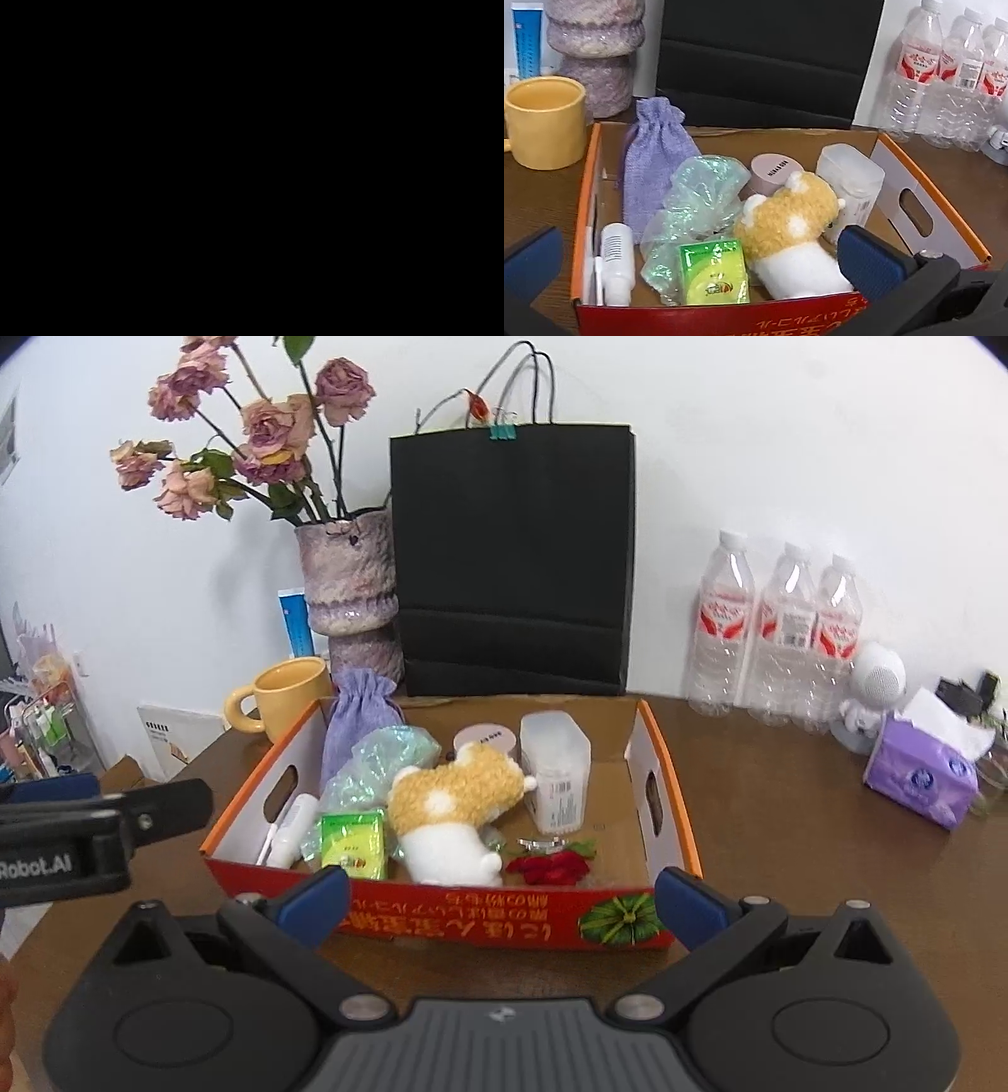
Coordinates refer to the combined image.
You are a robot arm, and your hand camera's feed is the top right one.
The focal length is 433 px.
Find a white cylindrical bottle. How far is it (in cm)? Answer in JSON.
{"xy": [616, 258], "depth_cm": 32.7}
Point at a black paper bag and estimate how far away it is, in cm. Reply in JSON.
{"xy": [775, 7], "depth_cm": 47.6}
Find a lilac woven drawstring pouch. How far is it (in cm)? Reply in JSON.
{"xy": [655, 157], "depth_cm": 40.1}
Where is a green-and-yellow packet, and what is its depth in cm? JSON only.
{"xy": [712, 270], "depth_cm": 30.7}
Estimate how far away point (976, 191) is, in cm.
52.1
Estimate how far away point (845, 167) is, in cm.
38.8
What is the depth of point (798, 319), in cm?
27.0
